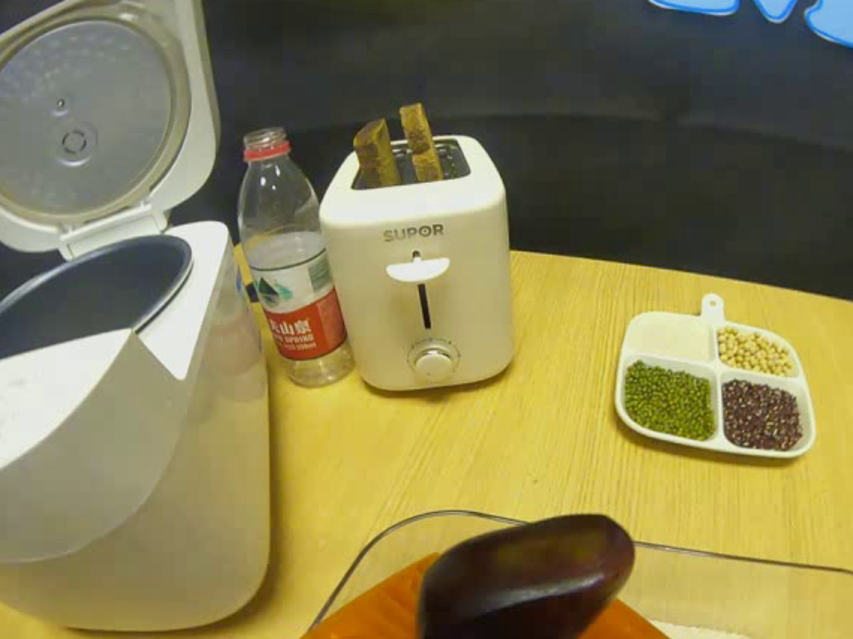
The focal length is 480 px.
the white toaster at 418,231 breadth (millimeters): 112
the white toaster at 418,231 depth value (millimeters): 269
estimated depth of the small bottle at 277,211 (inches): 11.1
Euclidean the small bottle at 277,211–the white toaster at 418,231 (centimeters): 10.0
